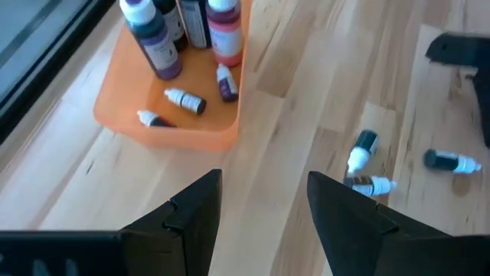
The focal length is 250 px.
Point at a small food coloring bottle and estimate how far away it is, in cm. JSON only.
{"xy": [366, 142], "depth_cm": 25.8}
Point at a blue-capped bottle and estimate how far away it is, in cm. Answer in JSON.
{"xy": [143, 16], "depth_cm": 22.5}
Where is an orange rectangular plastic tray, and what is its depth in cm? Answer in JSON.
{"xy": [132, 90], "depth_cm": 27.3}
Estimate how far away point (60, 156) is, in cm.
27.8
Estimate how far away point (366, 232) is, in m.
0.066
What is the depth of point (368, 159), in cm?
26.7
